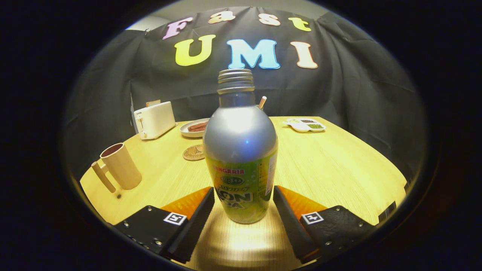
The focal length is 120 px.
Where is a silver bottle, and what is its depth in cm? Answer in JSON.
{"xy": [240, 150], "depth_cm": 8.6}
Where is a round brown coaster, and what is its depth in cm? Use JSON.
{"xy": [194, 153], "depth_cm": 33.5}
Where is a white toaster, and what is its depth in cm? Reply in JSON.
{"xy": [154, 119], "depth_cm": 46.2}
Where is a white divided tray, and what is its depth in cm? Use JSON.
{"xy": [304, 124], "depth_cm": 47.3}
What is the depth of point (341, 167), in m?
0.227
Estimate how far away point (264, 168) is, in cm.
9.7
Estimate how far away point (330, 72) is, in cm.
53.6
